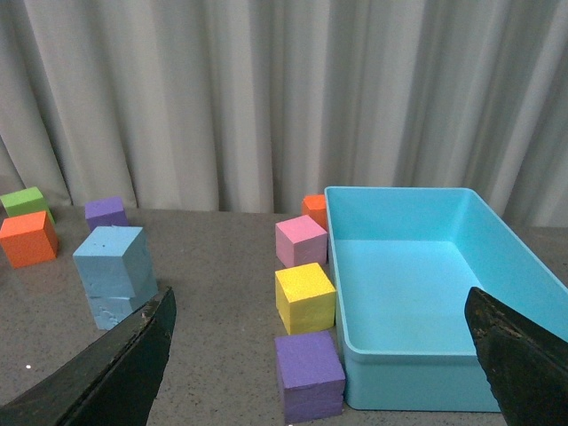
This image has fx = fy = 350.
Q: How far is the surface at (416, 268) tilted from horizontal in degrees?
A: 1°
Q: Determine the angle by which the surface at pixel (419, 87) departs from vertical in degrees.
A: 0°
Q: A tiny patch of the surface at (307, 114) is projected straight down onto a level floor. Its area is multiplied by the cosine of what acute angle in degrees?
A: 89°
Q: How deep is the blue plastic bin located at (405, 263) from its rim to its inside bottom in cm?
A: 9.6 cm
